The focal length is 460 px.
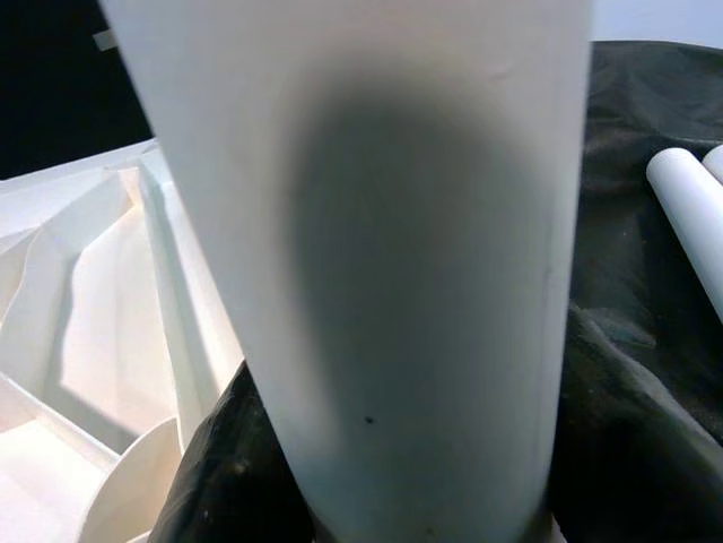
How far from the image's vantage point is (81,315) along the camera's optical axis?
25.0 centimetres

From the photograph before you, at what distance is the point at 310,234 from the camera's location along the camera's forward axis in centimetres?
4.9

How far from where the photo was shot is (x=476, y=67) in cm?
4.4

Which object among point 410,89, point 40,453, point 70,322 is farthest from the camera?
point 70,322

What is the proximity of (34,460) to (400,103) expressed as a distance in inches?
7.73

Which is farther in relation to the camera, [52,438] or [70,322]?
[70,322]

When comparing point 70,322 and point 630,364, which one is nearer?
point 630,364

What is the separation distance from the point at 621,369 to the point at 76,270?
31.6cm

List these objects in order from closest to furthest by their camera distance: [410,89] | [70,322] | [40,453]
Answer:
[410,89], [40,453], [70,322]

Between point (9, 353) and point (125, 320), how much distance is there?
0.056 metres

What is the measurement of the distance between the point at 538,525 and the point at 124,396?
17.9 cm

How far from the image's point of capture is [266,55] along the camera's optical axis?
0.141 ft

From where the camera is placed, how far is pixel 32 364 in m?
0.220

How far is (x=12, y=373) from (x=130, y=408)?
0.079 meters

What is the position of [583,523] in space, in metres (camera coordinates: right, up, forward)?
(0.029, -0.034, 0.060)

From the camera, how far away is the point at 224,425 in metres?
0.061

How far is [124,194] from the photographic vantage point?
1.203 ft

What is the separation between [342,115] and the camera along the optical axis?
44mm

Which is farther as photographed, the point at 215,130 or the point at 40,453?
the point at 40,453

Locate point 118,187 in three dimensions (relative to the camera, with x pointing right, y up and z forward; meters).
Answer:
(-0.199, 0.065, 0.373)

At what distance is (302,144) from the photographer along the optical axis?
4.5cm

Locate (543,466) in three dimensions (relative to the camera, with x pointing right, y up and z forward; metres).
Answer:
(0.024, -0.026, 0.060)

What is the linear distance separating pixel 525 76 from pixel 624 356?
41 mm
